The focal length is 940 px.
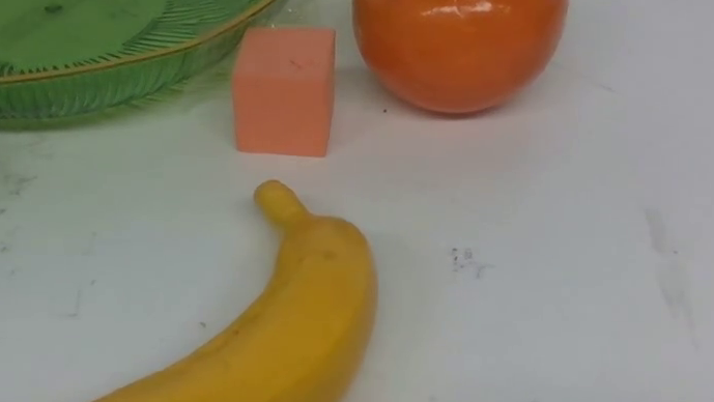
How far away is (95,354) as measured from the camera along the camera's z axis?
0.279m

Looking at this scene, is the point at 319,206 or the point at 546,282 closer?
the point at 546,282

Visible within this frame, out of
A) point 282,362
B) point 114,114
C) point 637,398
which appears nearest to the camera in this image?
point 282,362

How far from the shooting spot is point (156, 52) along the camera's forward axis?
0.340 m

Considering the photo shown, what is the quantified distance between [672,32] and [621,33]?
0.021 meters

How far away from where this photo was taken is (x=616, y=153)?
1.182 feet

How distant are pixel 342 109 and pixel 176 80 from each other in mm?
67

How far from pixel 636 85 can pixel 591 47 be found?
0.102ft

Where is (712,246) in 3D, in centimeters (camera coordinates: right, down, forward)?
(11.6, 1.5, 32.2)

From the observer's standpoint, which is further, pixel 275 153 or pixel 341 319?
pixel 275 153

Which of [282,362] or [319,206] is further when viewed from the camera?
[319,206]

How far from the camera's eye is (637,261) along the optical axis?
316 mm

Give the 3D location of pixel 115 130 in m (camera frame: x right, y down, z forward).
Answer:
(-0.096, -0.028, 0.369)

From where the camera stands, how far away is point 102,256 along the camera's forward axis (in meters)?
0.313

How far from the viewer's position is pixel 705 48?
416mm

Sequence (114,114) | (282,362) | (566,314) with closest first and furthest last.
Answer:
(282,362)
(566,314)
(114,114)

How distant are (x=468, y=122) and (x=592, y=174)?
0.052m

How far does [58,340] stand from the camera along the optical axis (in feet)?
0.930

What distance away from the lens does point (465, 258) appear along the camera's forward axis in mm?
316

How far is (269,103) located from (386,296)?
0.288 feet

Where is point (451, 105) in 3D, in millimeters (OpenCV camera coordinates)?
(35, -36, 362)

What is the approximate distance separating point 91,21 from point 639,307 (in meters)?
0.273

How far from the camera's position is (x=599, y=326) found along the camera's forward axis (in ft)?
0.964
